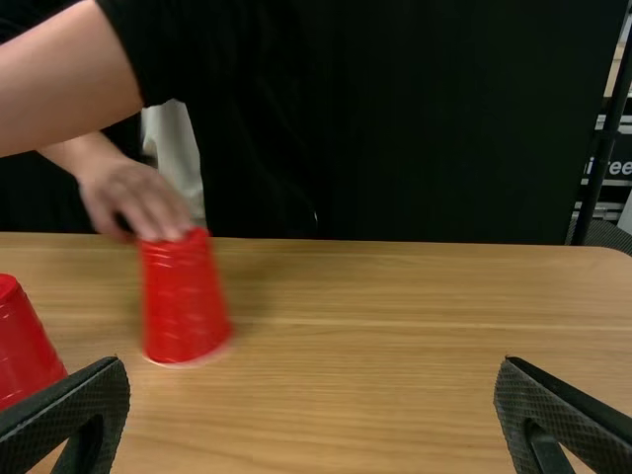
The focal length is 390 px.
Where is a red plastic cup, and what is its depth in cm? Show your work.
Location: (188, 326)
Edges: (183, 239), (188, 365)
Size in the image = √((188 - 183)² + (365 - 239)²) = 126 px
True size ≈ 12.2 cm
Distance = focal length · true size / size in the image = 390 · 12.2 / 126 = 37.8 cm
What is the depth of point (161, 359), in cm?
36.6
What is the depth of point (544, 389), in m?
0.074
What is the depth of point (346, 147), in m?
0.723
